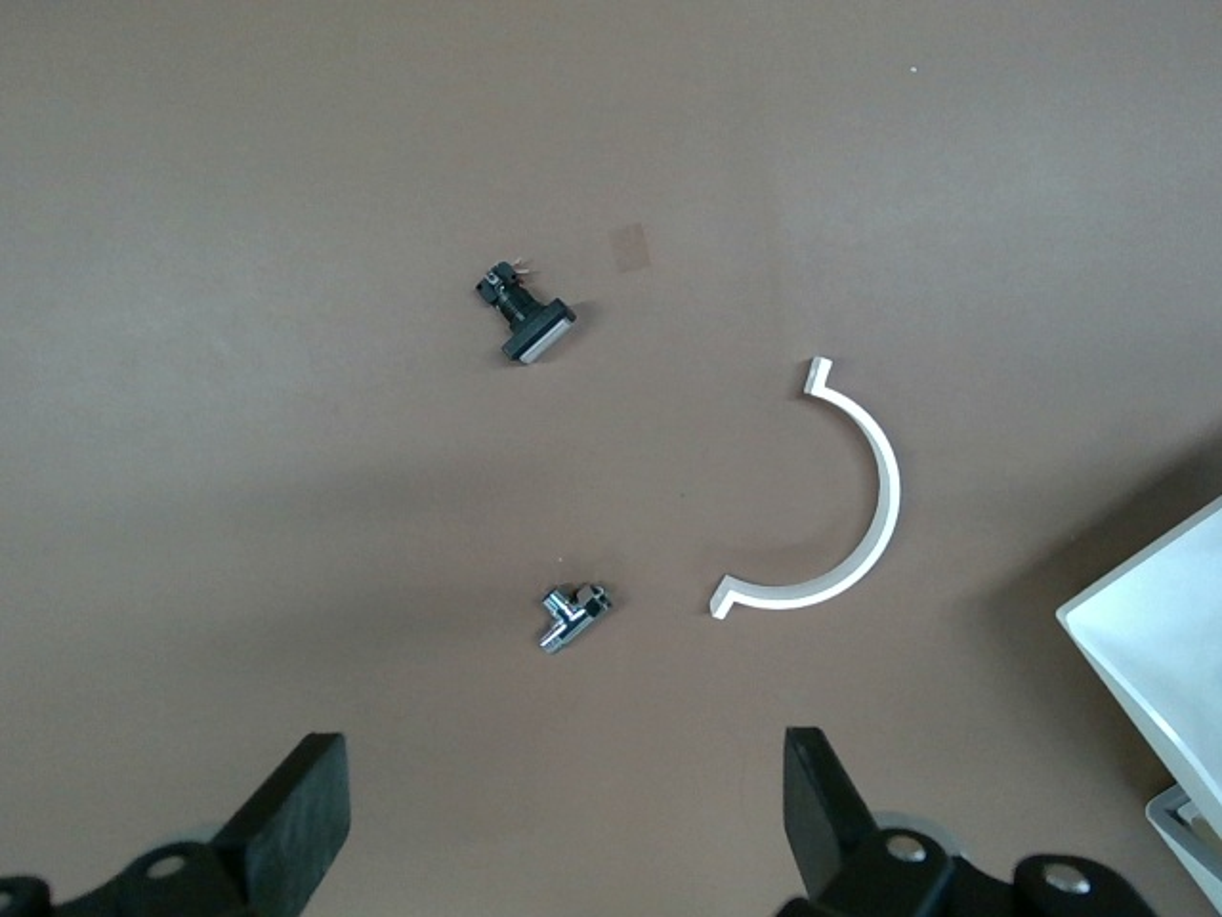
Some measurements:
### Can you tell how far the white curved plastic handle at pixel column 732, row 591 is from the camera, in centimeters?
52.5 cm

